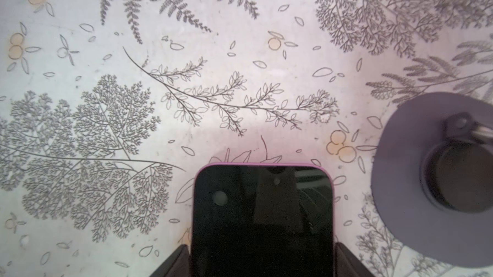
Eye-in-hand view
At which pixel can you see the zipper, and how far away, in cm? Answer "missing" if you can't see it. missing
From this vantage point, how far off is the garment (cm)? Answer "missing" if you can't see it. missing
pink-edged phone visible? Answer yes or no. Yes.
